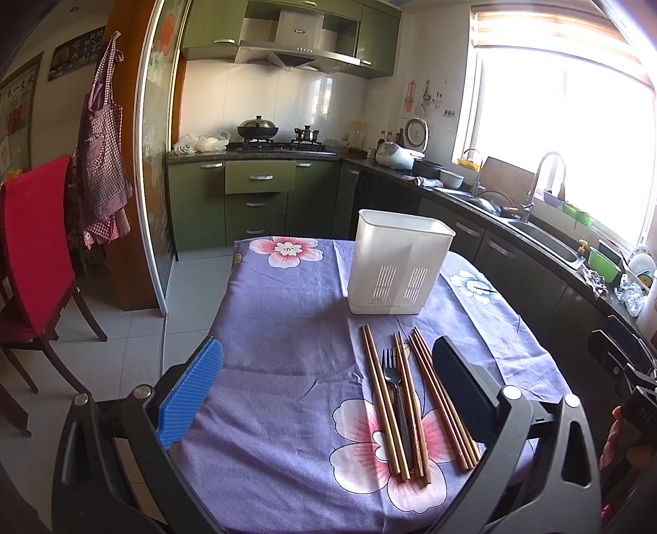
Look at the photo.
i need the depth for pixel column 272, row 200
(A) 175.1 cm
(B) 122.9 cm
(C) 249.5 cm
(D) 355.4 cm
A

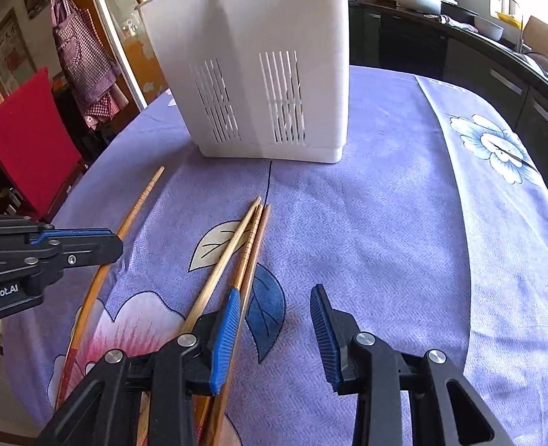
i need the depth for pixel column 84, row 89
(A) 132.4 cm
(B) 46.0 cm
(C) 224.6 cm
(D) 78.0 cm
D

